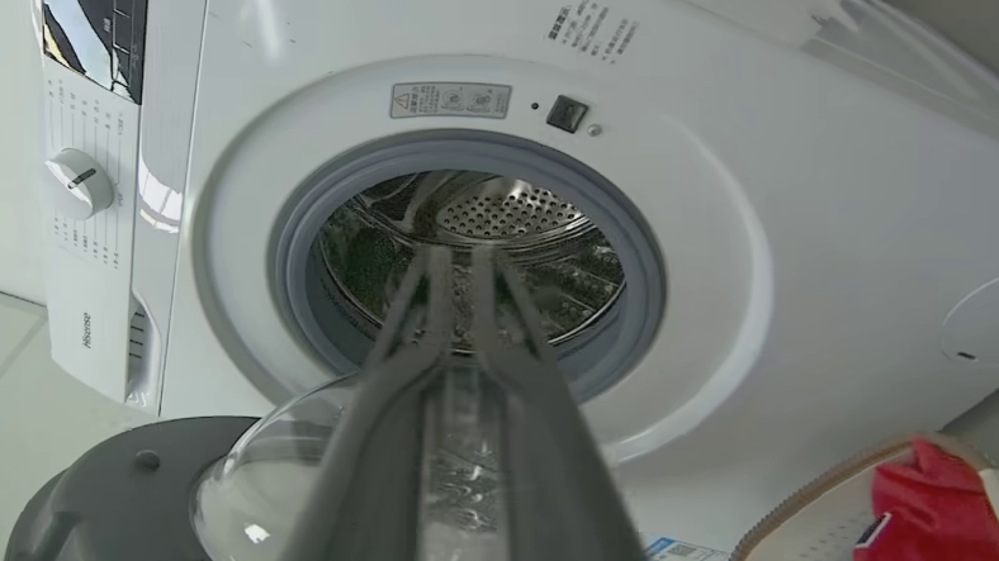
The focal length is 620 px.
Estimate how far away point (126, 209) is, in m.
0.519
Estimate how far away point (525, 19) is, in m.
0.372
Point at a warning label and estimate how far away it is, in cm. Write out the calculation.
Pixel: (420, 100)
Edges: (392, 100), (509, 100)
Span in pixels = 509 - 392 = 117 px
Actual span ≈ 8.1 cm
Distance = focal length * actual span / span in pixels = 620 * 8.1 / 117 = 42.9 cm
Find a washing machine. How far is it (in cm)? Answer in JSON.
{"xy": [402, 43], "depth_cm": 38.9}
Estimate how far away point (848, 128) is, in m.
0.394
